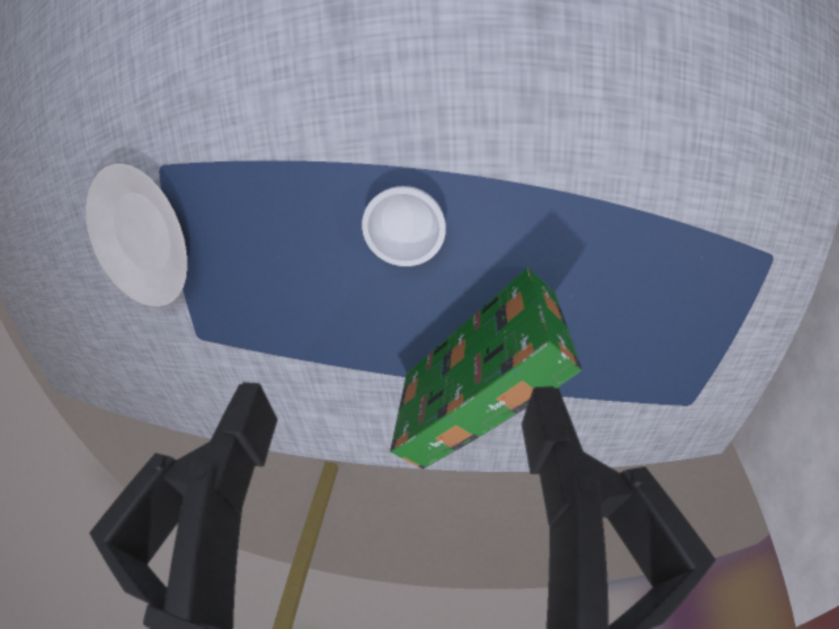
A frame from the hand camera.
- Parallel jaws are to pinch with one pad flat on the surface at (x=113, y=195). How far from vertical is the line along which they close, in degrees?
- ~25°
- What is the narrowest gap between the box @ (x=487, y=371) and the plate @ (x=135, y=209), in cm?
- ~24.2 cm
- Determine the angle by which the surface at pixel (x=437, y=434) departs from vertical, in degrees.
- ~90°
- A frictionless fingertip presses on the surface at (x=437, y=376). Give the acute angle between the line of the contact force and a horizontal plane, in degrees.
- ~0°
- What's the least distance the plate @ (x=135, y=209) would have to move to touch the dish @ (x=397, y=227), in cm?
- ~17.6 cm
